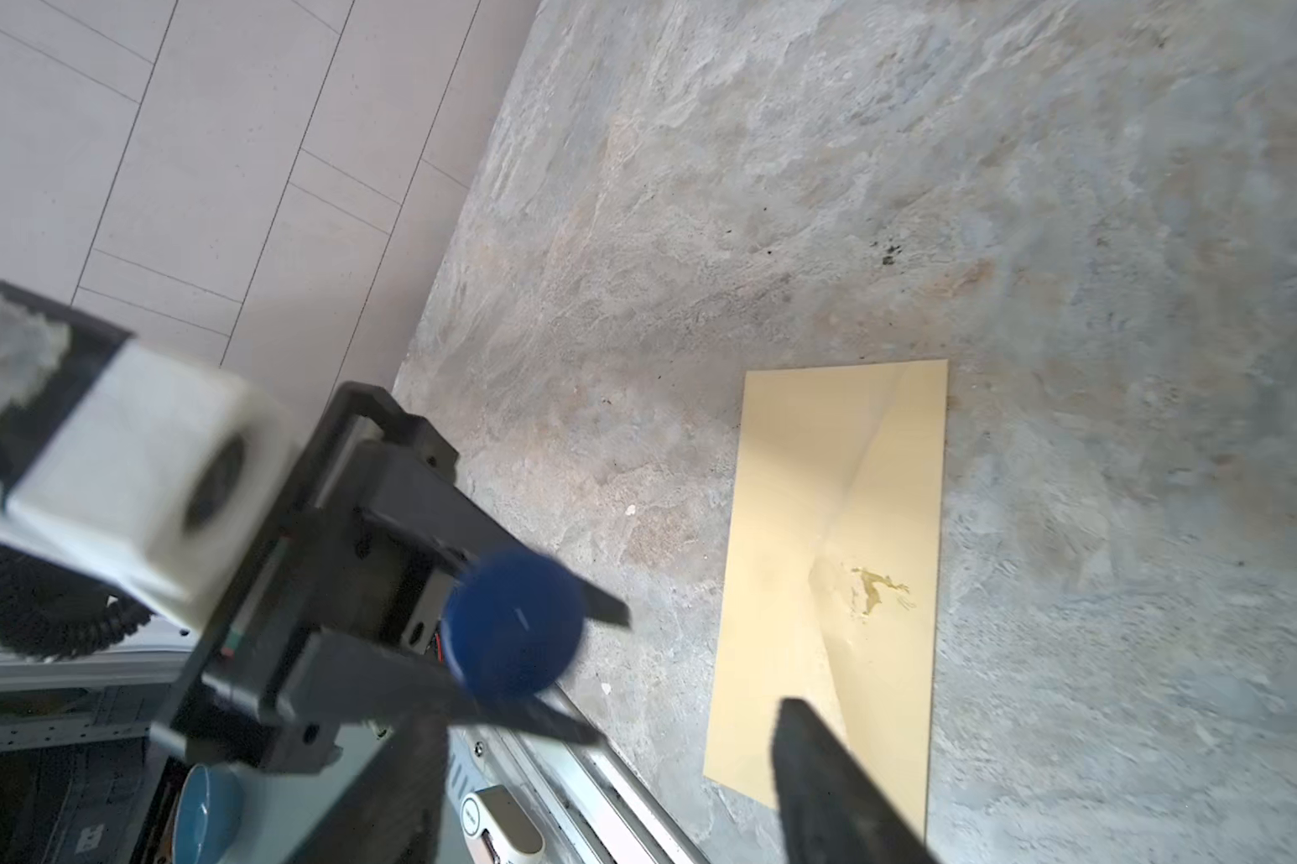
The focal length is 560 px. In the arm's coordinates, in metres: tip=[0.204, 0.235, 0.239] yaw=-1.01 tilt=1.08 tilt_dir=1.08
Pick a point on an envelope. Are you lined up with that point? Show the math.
Envelope: pixel (825, 636)
Spot straight below the gripper: (949, 692)
Offset right in the image ≈ -0.051 m
Offset up in the image ≈ 0.024 m
Image right, in the arm's axes = (cos(yaw), sin(yaw)) = (cos(-1.01), sin(-1.01)) = (0.532, -0.847)
Image up, in the arm's axes = (-sin(yaw), cos(yaw)) = (0.847, 0.532)
Move = offset right · image right + offset up · image up = -0.051 · (0.532, -0.847) + 0.024 · (0.847, 0.532) = (-0.007, 0.056) m
Target = tip + move = (0.204, 0.235) + (-0.007, 0.056) = (0.197, 0.291) m
Length of the move = √((-0.007)² + 0.056²) = 0.056 m
Lined up (within 0.02 m)? 0.056 ≥ 0.02, so no
